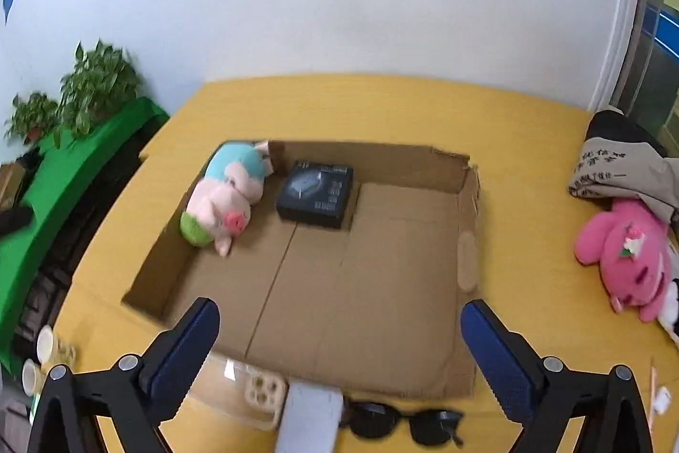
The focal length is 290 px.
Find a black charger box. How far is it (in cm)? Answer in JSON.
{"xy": [318, 196], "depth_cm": 44.9}
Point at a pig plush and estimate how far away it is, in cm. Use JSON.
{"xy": [225, 196], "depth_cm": 41.6}
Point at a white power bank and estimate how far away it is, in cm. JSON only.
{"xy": [311, 425], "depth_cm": 26.9}
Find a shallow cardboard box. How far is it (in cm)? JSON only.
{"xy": [468, 201], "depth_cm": 40.4}
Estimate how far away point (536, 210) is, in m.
0.438
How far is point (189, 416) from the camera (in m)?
0.289
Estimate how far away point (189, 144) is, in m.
0.668
